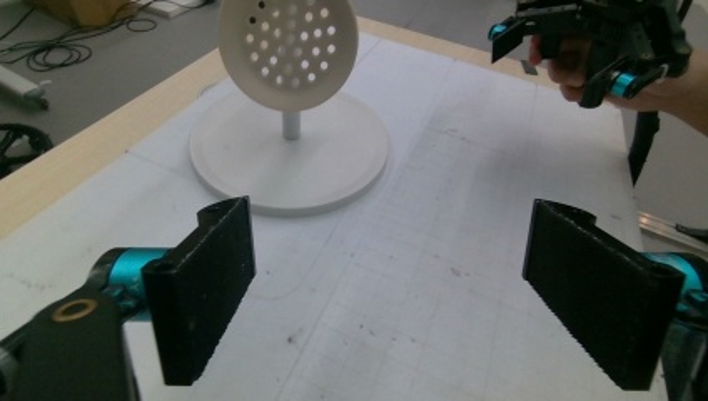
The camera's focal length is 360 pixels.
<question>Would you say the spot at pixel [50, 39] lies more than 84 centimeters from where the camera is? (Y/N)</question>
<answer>Y</answer>
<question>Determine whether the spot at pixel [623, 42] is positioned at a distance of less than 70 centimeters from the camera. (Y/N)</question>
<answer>Y</answer>
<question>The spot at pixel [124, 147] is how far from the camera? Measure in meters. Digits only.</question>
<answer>0.368</answer>
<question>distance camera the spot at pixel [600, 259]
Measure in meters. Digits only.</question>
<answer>0.074</answer>
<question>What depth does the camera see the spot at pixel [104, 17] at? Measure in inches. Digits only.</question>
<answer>69.7</answer>
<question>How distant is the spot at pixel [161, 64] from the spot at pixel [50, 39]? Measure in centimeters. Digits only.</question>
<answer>54.1</answer>
